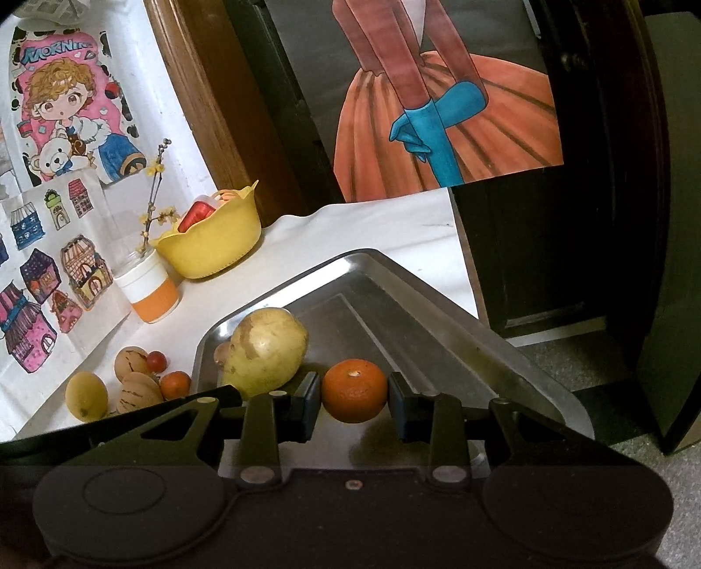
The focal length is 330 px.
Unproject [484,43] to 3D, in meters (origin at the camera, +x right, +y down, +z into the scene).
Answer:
(0.301, -0.599, 0.532)

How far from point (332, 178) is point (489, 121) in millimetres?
419

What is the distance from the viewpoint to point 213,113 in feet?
1.689

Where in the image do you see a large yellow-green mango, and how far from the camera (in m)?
[267, 350], 0.200 m

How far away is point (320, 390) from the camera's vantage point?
132mm

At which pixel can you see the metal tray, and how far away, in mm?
(438,333), 203 mm

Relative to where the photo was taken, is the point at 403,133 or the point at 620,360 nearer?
the point at 403,133

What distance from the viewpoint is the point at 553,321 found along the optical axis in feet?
3.068

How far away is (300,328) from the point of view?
21.9 centimetres

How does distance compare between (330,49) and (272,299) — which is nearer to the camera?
(272,299)

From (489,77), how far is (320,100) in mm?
407

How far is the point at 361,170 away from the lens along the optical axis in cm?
76.7

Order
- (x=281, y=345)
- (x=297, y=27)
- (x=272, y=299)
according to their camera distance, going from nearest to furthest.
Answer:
(x=281, y=345) < (x=272, y=299) < (x=297, y=27)

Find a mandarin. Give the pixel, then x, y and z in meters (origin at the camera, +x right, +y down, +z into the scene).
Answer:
[355, 390], at (0.001, 0.034, 0.125)

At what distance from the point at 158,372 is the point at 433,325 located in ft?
0.952

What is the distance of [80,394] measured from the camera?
24.5cm

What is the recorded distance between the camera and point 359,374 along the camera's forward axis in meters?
0.130

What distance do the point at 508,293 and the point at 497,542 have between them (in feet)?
3.224

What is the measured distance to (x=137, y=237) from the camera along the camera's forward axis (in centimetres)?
47.4

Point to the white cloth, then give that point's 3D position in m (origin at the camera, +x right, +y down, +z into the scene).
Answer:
[394,228], at (0.053, -0.095, 0.413)

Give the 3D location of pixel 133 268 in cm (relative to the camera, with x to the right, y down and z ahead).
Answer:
(-31.7, -4.8, 39.4)
